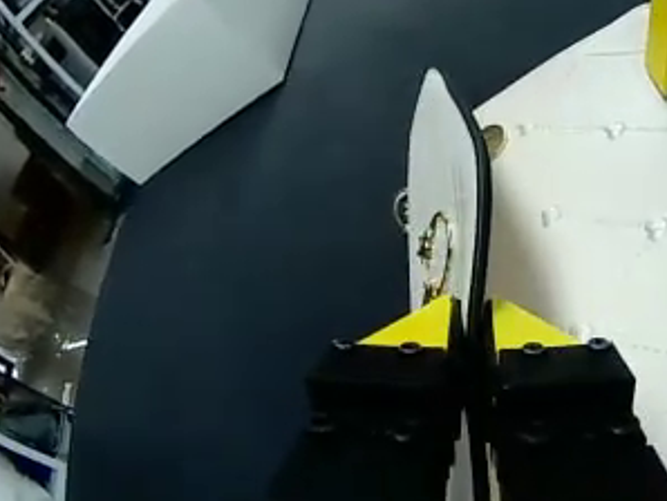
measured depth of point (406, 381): 86 millimetres
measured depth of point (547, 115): 175 millimetres
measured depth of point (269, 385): 294 millimetres
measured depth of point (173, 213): 524 millimetres
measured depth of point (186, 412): 340 millimetres
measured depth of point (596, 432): 71 millimetres
